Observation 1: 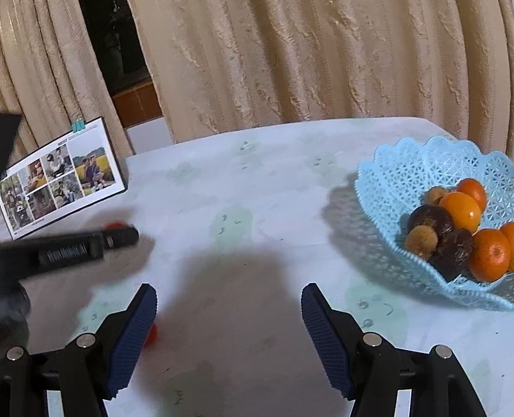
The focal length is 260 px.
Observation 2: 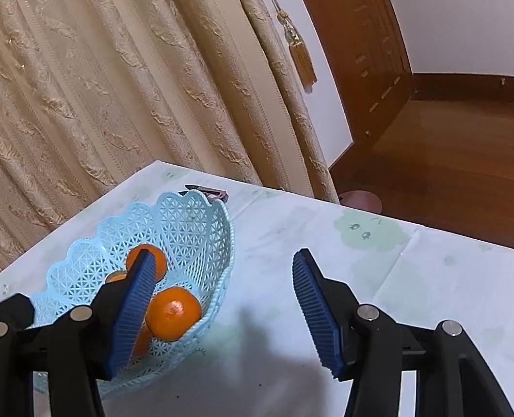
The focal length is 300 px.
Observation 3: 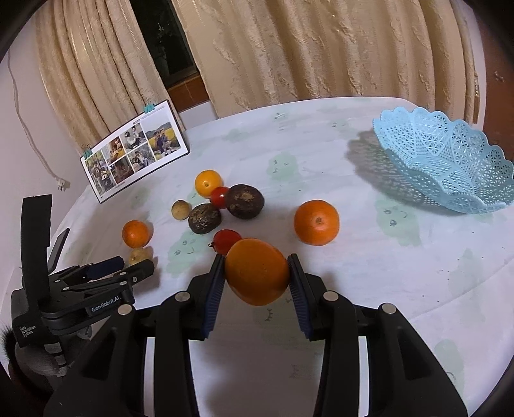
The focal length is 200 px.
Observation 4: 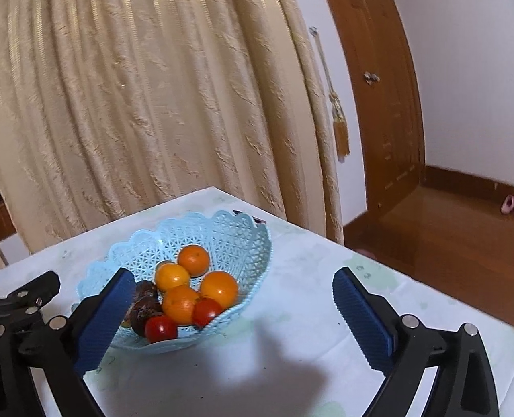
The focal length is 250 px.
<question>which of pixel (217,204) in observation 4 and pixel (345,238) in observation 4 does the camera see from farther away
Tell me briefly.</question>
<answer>Pixel (345,238) in observation 4 is farther.</answer>
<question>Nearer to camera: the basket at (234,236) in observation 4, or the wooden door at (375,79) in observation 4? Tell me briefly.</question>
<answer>I'd say the basket.</answer>
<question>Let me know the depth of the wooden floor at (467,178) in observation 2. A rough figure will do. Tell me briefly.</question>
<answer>Close to 119 centimetres.</answer>
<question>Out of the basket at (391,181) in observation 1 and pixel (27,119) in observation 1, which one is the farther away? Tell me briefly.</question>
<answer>My answer is pixel (27,119) in observation 1.</answer>
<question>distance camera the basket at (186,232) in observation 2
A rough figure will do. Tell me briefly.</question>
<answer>Somewhere near 28 centimetres.</answer>
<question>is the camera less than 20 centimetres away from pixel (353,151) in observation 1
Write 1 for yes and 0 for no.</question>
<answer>0</answer>
